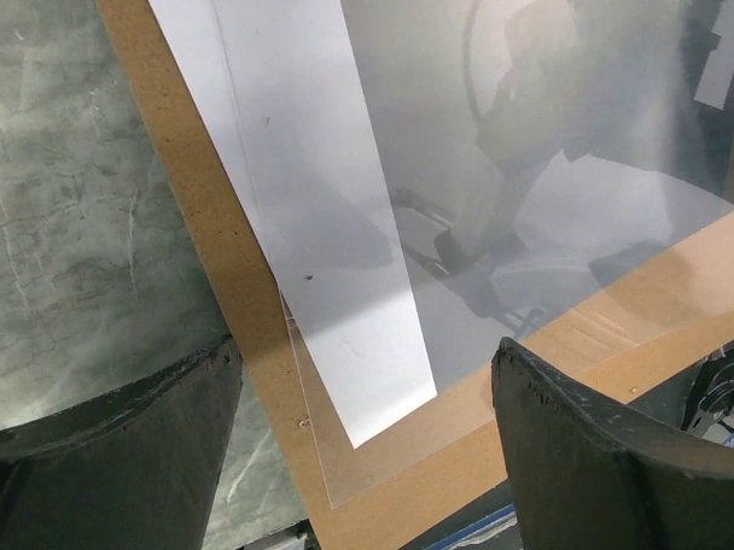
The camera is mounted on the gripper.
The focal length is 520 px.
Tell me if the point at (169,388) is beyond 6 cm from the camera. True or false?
true
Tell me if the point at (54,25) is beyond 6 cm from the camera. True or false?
true
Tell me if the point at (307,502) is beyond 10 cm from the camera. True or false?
true
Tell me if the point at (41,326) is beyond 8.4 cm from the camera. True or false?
true
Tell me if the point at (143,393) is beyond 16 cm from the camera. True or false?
false
